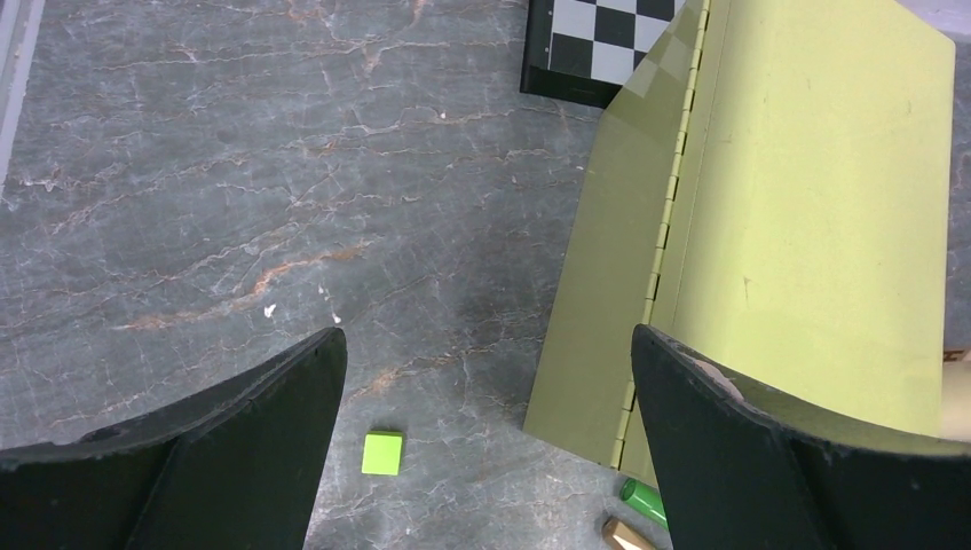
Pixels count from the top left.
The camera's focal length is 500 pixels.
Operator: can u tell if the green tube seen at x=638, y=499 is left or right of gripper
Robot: Should be right.
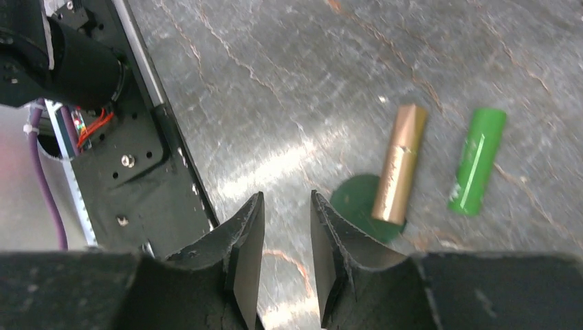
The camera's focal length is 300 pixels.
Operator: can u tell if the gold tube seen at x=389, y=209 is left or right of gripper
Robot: Should be right.
